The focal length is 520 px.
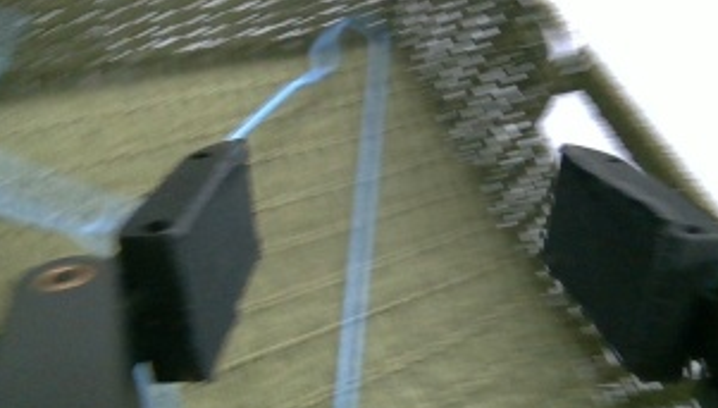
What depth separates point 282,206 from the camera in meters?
0.266

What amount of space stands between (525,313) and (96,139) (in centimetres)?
23.9

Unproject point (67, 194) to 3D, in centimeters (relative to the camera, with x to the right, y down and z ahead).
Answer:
(-14.1, -0.4, 25.4)

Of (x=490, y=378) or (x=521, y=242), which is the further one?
(x=521, y=242)

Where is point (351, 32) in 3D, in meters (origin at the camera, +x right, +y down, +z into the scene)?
(-0.004, -0.112, 0.346)

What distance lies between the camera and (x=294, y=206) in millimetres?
268

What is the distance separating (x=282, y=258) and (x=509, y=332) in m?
0.119

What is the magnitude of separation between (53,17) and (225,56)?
89mm

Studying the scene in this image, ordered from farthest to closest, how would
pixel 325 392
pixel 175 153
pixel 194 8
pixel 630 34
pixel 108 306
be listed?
pixel 630 34, pixel 194 8, pixel 175 153, pixel 325 392, pixel 108 306

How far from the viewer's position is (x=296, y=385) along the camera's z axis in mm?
221

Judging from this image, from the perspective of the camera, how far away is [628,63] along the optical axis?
0.396 m

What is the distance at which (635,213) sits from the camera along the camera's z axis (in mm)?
84

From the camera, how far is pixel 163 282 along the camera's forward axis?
3.07 inches

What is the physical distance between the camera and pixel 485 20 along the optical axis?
28.2cm

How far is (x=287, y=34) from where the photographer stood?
0.333 meters

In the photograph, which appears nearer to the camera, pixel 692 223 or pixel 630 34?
pixel 692 223

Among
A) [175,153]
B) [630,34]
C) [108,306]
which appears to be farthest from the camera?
[630,34]

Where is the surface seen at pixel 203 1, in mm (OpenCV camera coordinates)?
(-88, -116, 303)

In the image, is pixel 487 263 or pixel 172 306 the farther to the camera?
pixel 487 263

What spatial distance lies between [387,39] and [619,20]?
8.29 inches

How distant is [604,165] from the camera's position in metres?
0.098

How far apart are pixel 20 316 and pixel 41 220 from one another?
0.678 feet

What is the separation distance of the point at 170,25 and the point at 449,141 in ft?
0.576
